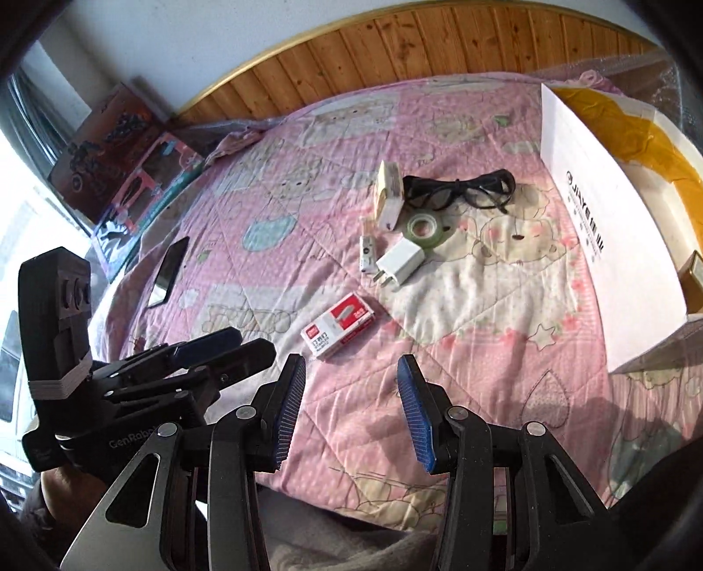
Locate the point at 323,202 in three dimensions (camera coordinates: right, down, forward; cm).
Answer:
(-3.7, -13.5, 39.5)

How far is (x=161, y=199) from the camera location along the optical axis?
62.1cm

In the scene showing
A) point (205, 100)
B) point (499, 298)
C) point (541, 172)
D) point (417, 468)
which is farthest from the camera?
point (205, 100)

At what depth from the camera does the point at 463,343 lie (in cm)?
22.0

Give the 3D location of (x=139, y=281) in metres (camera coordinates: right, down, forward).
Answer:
(-0.518, -0.024, 0.527)

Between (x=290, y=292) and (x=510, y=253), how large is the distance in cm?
25.5

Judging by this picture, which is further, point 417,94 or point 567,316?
point 417,94

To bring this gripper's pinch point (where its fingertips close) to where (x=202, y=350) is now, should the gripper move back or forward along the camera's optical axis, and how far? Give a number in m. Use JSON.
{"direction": "forward", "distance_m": 0.047}

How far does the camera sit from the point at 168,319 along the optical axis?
0.421 m

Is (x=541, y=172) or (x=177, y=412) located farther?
(x=541, y=172)

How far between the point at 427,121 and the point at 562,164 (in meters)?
0.281

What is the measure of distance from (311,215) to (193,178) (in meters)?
0.512

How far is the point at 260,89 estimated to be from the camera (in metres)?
0.594

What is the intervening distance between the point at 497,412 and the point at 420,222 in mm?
218

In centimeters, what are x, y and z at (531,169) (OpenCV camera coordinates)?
(24.9, -16.6, 27.8)

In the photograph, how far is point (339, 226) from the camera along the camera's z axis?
35.5cm

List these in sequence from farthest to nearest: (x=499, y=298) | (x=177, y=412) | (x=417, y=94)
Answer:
(x=417, y=94)
(x=499, y=298)
(x=177, y=412)

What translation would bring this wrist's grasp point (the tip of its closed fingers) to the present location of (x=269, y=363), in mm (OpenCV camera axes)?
(-47, 6, 21)

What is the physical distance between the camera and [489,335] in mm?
213

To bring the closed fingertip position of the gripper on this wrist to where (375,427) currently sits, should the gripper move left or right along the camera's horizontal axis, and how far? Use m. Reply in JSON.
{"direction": "right", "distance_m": 0.022}

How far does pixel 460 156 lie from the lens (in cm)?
33.4

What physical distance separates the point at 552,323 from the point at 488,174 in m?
0.189

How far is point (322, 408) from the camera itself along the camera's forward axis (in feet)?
0.780

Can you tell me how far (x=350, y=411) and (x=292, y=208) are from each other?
321 millimetres

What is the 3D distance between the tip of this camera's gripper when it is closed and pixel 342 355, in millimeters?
135

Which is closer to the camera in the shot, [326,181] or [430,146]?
[430,146]

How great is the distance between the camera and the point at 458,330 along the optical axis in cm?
22.8
